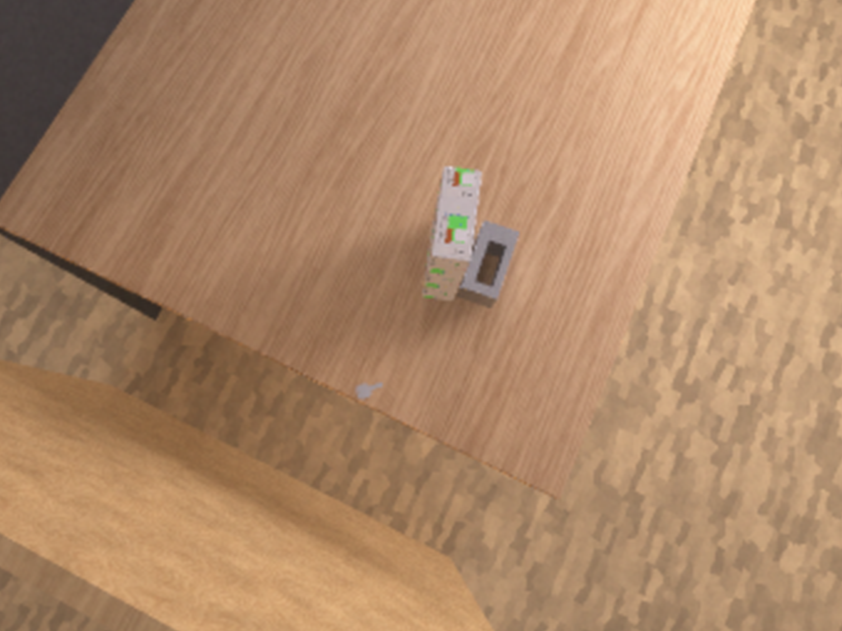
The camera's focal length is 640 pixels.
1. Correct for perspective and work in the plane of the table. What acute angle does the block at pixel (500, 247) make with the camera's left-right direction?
71°
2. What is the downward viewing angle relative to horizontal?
78°
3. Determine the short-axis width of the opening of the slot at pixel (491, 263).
2.9 cm
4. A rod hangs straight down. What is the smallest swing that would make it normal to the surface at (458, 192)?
0°
